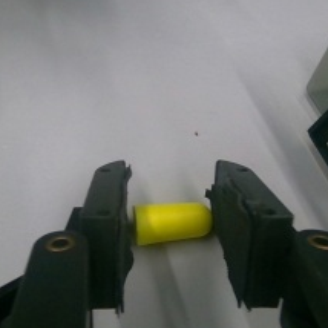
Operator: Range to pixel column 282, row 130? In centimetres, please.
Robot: 13.5 centimetres.
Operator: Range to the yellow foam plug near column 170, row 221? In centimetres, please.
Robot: 10.0 centimetres.
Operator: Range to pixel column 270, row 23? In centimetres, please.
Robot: 17.2 centimetres.
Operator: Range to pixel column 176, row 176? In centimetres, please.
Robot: 12.2 centimetres.
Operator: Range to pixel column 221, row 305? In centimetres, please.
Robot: 9.9 centimetres.
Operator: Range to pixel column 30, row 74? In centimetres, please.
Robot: 14.5 centimetres.
